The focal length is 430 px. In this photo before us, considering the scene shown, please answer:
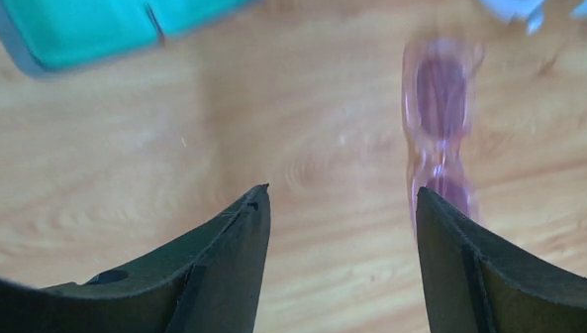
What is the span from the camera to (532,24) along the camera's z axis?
0.858ft

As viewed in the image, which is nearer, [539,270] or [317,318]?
[539,270]

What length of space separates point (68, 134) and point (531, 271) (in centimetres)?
23.9

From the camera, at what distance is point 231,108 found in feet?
0.841

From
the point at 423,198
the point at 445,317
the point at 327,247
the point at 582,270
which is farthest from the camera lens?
the point at 582,270

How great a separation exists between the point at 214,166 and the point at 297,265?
8.5 centimetres

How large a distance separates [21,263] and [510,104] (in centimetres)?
32.0

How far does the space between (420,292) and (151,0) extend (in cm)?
25.9

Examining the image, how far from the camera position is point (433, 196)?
0.127m

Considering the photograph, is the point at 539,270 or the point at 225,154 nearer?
the point at 539,270

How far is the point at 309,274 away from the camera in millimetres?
290

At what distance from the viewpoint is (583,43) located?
0.288 m

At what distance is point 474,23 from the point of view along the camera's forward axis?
27.0 cm

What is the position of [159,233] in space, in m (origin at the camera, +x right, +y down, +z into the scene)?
(-0.078, 0.039, 0.266)

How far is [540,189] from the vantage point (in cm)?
30.9

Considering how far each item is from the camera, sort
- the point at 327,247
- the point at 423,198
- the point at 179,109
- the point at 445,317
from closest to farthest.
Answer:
the point at 445,317 → the point at 423,198 → the point at 179,109 → the point at 327,247

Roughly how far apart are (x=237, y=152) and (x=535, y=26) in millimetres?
211

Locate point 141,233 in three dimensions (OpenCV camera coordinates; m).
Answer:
(-0.088, 0.039, 0.264)

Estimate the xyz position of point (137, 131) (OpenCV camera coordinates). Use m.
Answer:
(-0.086, -0.020, 0.250)

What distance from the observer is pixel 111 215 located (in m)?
0.259

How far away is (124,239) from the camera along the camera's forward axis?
0.863 ft

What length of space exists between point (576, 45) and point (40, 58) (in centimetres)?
34.4

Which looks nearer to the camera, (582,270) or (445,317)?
(445,317)
